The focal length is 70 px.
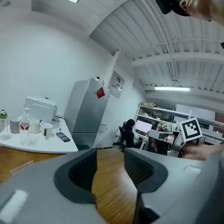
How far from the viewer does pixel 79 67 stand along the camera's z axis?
1321 millimetres

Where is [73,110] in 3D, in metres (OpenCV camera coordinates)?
(-0.605, -0.030, 1.054)

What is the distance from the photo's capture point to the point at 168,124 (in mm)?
967

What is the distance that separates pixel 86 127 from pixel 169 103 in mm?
3747

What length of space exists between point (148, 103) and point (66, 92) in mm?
2901

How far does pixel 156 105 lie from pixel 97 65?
2.61 meters

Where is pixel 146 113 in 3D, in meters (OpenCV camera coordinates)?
(1.490, 0.065, 3.001)

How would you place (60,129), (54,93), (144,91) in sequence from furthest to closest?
1. (144,91)
2. (54,93)
3. (60,129)

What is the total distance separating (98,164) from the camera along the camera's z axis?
1.474ft

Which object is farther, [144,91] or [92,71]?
[144,91]

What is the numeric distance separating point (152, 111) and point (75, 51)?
11.070 feet

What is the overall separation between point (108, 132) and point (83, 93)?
4.522ft

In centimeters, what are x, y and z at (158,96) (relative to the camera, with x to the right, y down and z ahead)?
(224.2, -76.1, 314.2)

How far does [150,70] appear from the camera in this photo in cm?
220.6

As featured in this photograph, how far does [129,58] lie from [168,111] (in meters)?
2.23

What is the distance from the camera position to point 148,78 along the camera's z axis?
2653mm

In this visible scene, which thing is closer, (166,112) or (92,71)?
(92,71)

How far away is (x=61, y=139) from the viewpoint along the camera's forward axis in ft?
1.68

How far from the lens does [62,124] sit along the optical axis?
857mm

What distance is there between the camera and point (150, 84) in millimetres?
3089

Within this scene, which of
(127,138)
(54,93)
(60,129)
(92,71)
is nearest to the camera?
(60,129)

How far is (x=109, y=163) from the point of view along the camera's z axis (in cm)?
49.5

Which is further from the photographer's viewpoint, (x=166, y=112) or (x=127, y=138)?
(x=166, y=112)
